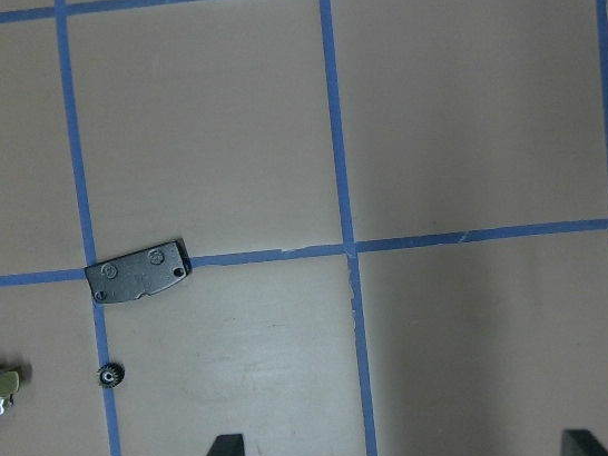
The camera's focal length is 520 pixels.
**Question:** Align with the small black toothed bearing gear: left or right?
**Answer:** Left

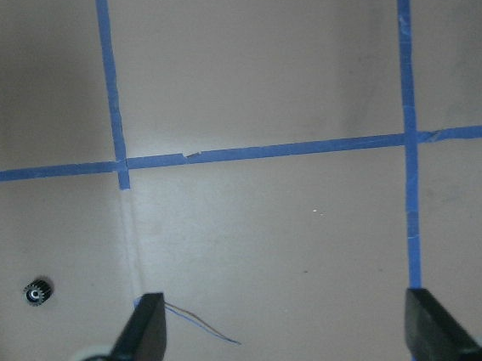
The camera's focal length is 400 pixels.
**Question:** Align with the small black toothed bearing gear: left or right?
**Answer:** Left

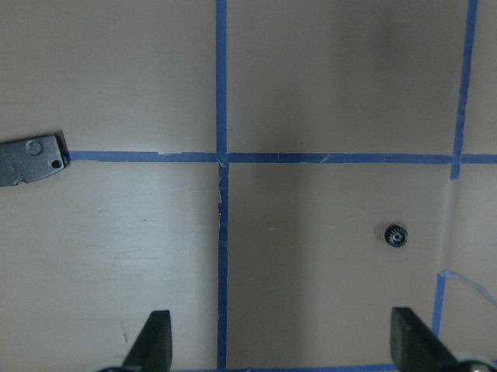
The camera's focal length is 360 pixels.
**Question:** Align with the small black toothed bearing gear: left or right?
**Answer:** Right

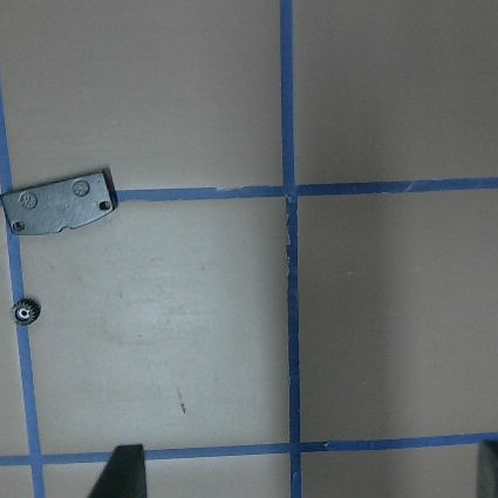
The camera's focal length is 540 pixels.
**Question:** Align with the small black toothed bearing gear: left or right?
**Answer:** Left

